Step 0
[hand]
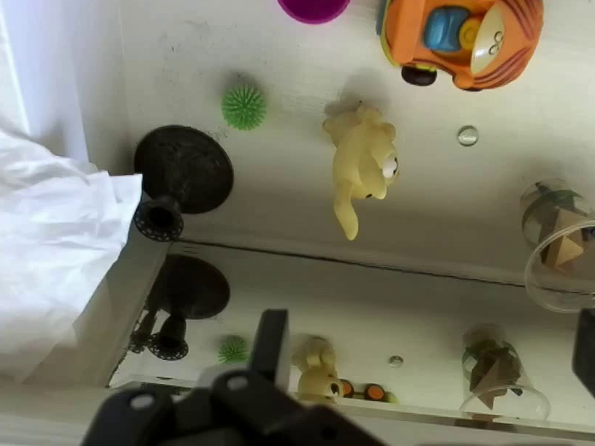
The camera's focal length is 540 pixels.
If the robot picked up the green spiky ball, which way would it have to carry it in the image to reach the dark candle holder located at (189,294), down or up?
Down.
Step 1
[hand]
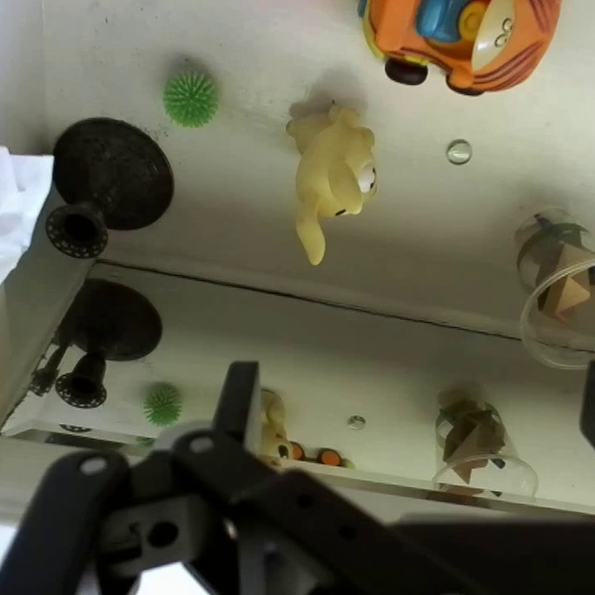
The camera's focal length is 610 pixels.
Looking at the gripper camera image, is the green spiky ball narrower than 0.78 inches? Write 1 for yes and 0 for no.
0
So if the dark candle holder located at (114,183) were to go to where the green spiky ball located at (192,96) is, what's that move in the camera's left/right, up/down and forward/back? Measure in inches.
Right: 2.8 inches; up: 1.9 inches; back: 2.2 inches.
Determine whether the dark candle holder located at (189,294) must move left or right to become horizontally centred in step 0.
Right.
